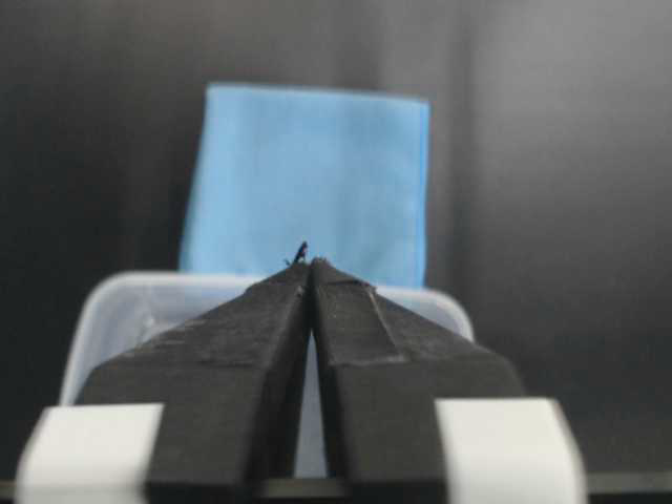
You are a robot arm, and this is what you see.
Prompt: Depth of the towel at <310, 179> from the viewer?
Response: approximately 42 cm

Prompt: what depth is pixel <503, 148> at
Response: approximately 44 cm

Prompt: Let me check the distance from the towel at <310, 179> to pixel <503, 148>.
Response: approximately 13 cm

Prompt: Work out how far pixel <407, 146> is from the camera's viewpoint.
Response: approximately 43 cm

